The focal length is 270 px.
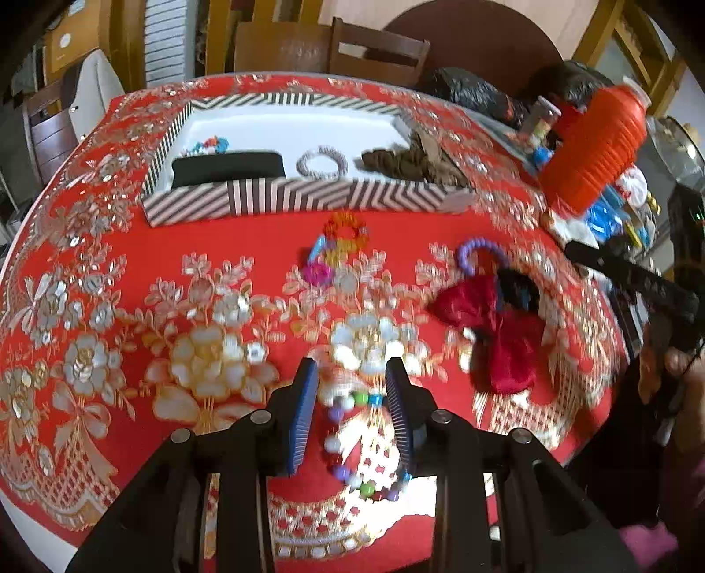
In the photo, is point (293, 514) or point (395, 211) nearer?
point (293, 514)

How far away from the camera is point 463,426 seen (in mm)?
71

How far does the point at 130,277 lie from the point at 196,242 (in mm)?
65

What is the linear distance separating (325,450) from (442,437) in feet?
0.32

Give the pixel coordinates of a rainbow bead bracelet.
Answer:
[346, 234]

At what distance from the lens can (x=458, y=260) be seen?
0.821 feet

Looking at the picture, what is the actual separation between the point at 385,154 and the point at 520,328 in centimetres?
23.1

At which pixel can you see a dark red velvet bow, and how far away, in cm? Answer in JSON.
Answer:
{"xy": [484, 326], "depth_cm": 20.1}

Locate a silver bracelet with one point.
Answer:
[321,161]

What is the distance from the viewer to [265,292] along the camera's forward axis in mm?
187

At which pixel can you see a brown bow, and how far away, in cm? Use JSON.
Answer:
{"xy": [409, 159], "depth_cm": 29.3}

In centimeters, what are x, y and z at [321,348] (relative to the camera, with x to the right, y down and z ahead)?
(-2.1, 3.5, 17.6)

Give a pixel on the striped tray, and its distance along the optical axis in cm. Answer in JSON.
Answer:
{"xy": [286, 199], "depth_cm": 21.3}

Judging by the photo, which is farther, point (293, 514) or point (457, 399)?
point (457, 399)

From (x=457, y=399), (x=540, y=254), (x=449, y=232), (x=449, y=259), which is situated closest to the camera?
(x=457, y=399)

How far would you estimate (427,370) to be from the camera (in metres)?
0.18

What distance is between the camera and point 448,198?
0.26 m

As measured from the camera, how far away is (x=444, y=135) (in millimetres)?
430

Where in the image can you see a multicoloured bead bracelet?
[352,441]

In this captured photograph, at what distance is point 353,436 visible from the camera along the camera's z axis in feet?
0.49

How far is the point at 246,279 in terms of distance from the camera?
18.7 centimetres

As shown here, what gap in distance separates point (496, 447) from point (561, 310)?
290mm

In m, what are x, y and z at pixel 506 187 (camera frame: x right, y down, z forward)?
(0.263, -0.186, 0.384)
